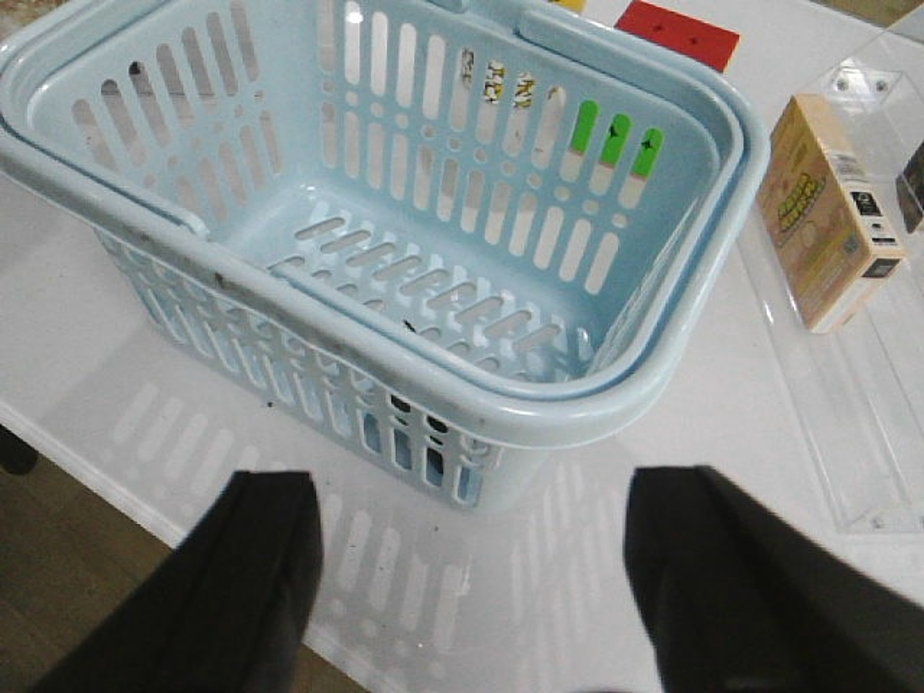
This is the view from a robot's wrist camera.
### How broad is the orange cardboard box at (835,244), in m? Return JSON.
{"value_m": 0.083}

